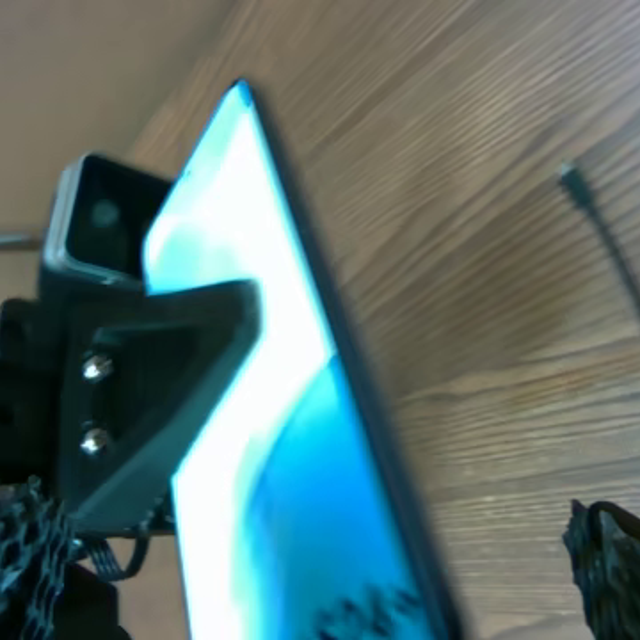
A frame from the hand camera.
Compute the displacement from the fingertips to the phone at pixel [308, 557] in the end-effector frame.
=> 0.4cm to the left, 1.6cm down, 0.9cm forward.
